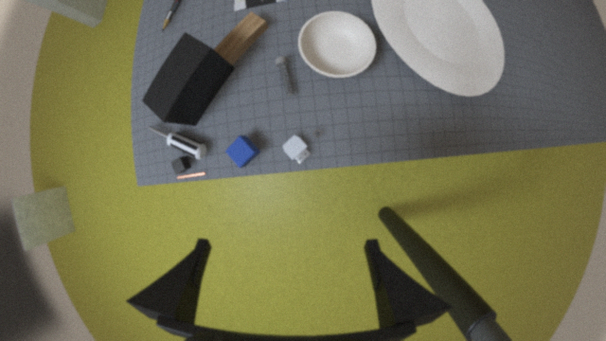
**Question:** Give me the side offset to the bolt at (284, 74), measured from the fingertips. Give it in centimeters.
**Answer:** From here, 1.1 cm left.

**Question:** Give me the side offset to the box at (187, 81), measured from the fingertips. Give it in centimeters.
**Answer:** From here, 11.6 cm left.

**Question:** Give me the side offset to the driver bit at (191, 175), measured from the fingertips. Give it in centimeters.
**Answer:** From here, 15.0 cm left.

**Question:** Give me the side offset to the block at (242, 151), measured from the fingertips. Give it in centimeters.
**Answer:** From here, 6.1 cm left.

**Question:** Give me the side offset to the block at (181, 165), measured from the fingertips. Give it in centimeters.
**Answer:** From here, 15.9 cm left.

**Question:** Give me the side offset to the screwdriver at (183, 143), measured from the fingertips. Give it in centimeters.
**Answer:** From here, 15.1 cm left.

